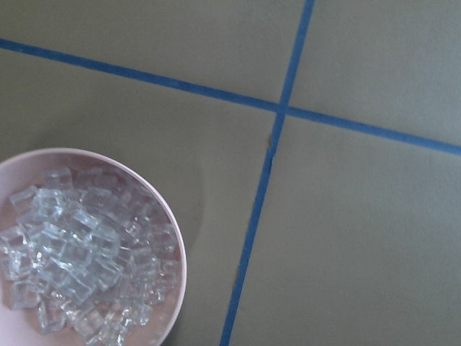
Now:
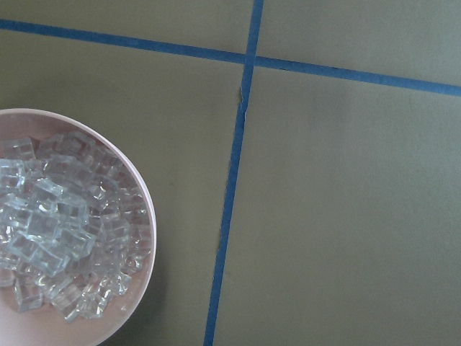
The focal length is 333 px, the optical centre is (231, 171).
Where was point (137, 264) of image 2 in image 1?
[160, 297]
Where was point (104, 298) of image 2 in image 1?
[124, 327]
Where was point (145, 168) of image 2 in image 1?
[173, 202]
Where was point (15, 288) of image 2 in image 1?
[39, 310]
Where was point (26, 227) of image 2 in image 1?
[59, 254]
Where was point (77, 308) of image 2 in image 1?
[99, 336]
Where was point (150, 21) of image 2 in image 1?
[190, 64]
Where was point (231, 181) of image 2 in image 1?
[253, 221]
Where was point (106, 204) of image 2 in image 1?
[138, 239]
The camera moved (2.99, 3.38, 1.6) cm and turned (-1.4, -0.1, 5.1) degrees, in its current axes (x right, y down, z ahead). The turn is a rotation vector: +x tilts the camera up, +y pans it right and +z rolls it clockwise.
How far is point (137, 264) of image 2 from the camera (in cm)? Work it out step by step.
In image 1: (160, 297)
Lens distortion: small
Corrected for the turn = (160, 297) rotated by (1.4, 0.1, -5.1) degrees = (172, 293)
Parallax in x = 172 - 137 = 35 px
Pixels from centre = 172 - 231 = -59 px
Depth = (focal length * move right - pixels from centre * move ahead) / parallax = (333 * 2.99 - (-59) * 1.6) / 35 = (995.67 - (-94.4)) / 35 = 1090.07 / 35 = 31.1 cm
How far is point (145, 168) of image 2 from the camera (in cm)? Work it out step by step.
In image 1: (173, 202)
Lens distortion: small
Corrected for the turn = (173, 202) rotated by (1.4, 0.1, -5.1) degrees = (176, 199)
Parallax in x = 176 - 145 = 31 px
Pixels from centre = 176 - 231 = -55 px
Depth = (focal length * move right - pixels from centre * move ahead) / parallax = (333 * 2.99 - (-55) * 1.6) / 31 = (995.67 - (-88)) / 31 = 1083.67 / 31 = 35.0 cm
